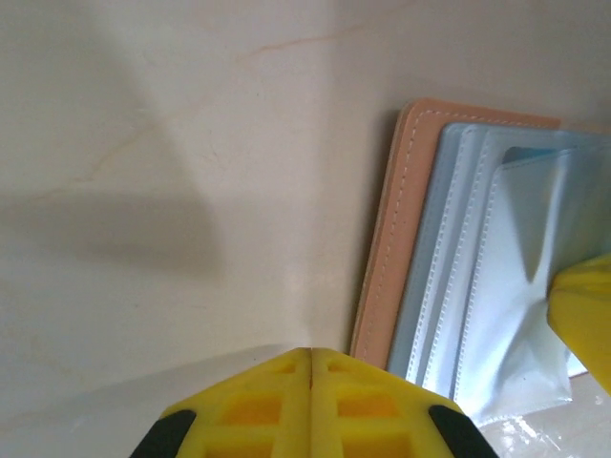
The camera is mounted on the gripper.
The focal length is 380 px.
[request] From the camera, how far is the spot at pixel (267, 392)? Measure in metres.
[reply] 0.071 m
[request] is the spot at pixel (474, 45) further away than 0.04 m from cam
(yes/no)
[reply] yes
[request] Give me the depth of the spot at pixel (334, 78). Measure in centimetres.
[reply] 8.1 cm
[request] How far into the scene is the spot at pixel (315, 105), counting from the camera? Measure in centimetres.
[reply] 8.1 cm
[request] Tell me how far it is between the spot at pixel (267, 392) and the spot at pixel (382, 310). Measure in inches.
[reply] 1.7 in
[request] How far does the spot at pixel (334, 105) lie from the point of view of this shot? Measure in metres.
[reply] 0.083 m
